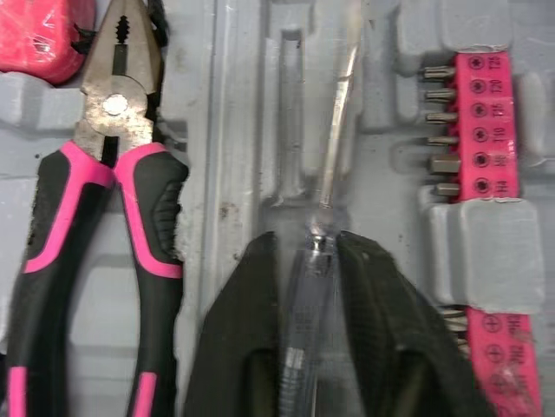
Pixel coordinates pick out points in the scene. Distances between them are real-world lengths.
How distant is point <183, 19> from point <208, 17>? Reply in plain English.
A straight line from point <208, 17> to point <183, 19> would be 0.4 in long.
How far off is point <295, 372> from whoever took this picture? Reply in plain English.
Along the camera's viewing axis, point <295, 372> is 3.6 in out.
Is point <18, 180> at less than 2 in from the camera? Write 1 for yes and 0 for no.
0
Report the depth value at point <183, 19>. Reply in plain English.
Relative to the camera, point <183, 19> sits at a depth of 4.8 in.
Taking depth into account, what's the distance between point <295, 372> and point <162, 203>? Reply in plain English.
Point <295, 372> and point <162, 203> are 2.5 in apart.
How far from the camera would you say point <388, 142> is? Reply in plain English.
The distance between the lens and point <388, 142> is 4.5 in.
